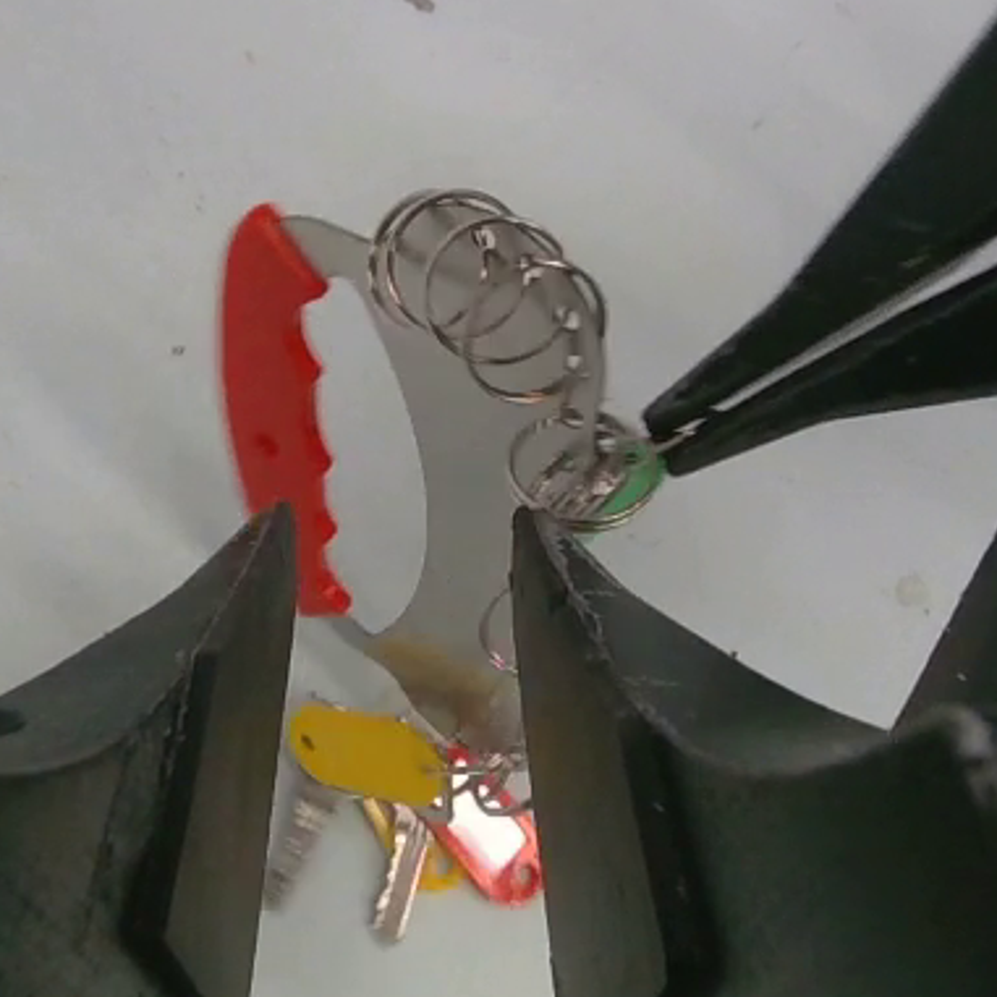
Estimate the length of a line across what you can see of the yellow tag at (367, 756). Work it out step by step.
Actual size ~ 2.1 cm
Opposite edges: (359, 795), (376, 715)
Apparent size = sqrt((376 - 359)**2 + (795 - 715)**2) = 82 px
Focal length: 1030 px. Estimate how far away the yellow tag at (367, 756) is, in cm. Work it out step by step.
Distance from the camera = focal length * actual size / apparent size = 1030 * 2.1 / 82 = 26.4 cm
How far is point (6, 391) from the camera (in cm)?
31.0
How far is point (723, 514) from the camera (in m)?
0.34
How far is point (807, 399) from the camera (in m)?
0.15
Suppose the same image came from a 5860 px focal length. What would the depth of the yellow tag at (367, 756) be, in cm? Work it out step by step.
Distance from the camera = focal length * actual size / apparent size = 5860 * 2.1 / 82 = 150.1 cm
